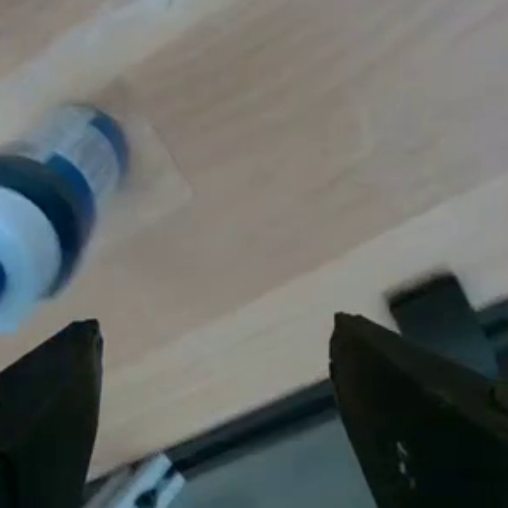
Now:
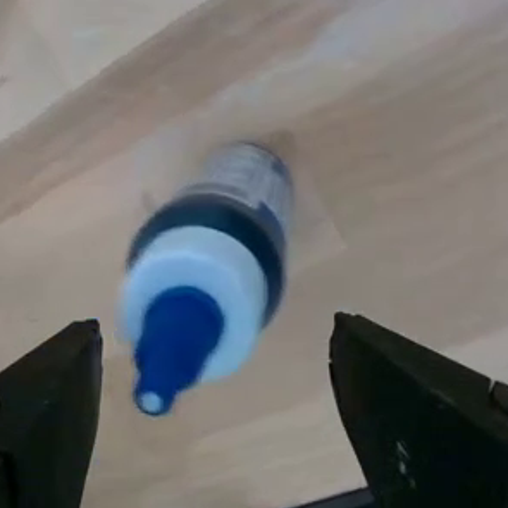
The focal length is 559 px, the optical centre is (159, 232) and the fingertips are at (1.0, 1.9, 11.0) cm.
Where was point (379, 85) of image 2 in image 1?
[205, 32]
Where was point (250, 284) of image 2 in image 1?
[38, 243]
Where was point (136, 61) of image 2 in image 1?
out of view
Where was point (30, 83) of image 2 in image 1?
out of view
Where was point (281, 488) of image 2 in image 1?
[156, 433]
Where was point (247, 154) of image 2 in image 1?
[65, 111]
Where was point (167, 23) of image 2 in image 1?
out of view
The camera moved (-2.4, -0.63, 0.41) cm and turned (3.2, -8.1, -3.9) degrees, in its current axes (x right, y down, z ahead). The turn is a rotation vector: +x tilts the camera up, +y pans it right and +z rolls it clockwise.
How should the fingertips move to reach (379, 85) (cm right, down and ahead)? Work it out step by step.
Same point in image 1: (205, 32)
Lens distortion: small
Corrected for the turn = (205, 32) rotated by (-3.2, 8.1, 3.9) degrees = (297, 69)
Disparity in x = 297 - 379 = -82 px
Pixels from centre = 297 - 159 = 138 px
Depth = (focal length * move right - pixels from centre * move ahead) / disparity = (559 * (-2.4) - 138 * 0.41) / (-82) = (-1341.6 - 56.58) / (-82) = -1398.18 / (-82) = 17.1 cm
Right of the camera = (x - centre x) * depth / focal length = (379 - 159) * 17.1 / 559 = 6.7 cm
Down from the camera = (y - centre y) * depth / focal length = (85 - 232) * 17.1 / 559 = -4.5 cm
Offset = (right, down, depth) - fingertips = (6.7, -4.5, 17.1) - (1.0, 1.9, 11.0) = (5.7, -6.4, 6.1) cm
Between the fingers? no
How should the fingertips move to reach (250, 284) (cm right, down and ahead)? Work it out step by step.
Same point in image 1: (38, 243)
Lens distortion: small
Corrected for the turn = (38, 243) rotated by (-3.2, 8.1, 3.9) degrees = (117, 268)
Disparity in x = 117 - 250 = -133 px
Pixels from centre = 117 - 159 = -42 px
Depth = (focal length * move right - pixels from centre * move ahead) / disparity = (559 * (-2.4) - (-42) * 0.41) / (-133) = (-1341.6 - (-17.22)) / (-133) = -1324.38 / (-133) = 10.0 cm
Right of the camera = (x - centre x) * depth / focal length = (250 - 159) * 10.0 / 559 = 1.6 cm
Down from the camera = (y - centre y) * depth / focal length = (284 - 232) * 10.0 / 559 = 0.9 cm
Offset = (right, down, depth) - fingertips = (1.6, 0.9, 10.0) - (1.0, 1.9, 11.0) = (0.6, -1.0, -1.0) cm
Between the fingers? maybe
